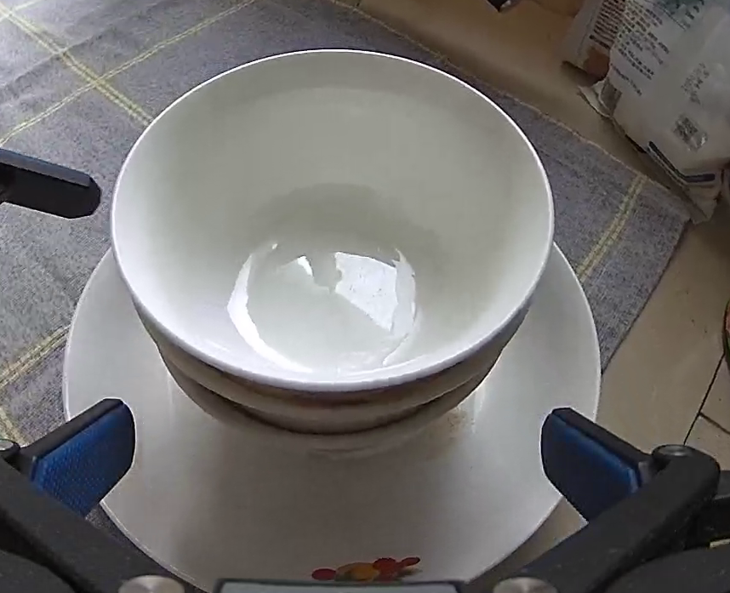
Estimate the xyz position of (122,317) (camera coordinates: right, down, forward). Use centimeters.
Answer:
(-8.9, 0.8, 22.3)

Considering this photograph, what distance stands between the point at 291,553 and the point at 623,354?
166 millimetres

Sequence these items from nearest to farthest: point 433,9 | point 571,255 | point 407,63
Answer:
point 407,63 < point 571,255 < point 433,9

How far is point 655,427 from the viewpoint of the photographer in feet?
0.799

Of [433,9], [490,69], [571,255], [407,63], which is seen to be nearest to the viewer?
[407,63]

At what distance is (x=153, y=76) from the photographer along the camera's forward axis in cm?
36.0

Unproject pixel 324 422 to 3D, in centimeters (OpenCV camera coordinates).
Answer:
(-0.8, 2.7, 13.2)

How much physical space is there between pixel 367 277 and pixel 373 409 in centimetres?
6.1

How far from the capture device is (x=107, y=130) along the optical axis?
13.02 inches

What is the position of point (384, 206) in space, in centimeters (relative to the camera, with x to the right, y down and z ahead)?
(0.6, -2.8, 19.4)

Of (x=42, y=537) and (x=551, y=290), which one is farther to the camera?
(x=551, y=290)

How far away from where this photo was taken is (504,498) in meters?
0.187

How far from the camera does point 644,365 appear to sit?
26.1 cm

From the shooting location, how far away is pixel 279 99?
0.186 meters

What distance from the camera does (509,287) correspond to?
0.458ft

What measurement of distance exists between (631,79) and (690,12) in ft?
0.180

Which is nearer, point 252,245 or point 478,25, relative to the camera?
point 252,245

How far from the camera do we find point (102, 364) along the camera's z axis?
20.9cm

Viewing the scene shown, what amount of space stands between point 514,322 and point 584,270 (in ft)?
0.568

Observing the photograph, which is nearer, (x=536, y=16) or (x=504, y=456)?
(x=504, y=456)

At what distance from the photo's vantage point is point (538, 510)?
0.584 ft

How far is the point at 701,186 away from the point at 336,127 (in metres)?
0.225

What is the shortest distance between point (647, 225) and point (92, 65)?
1.138 ft
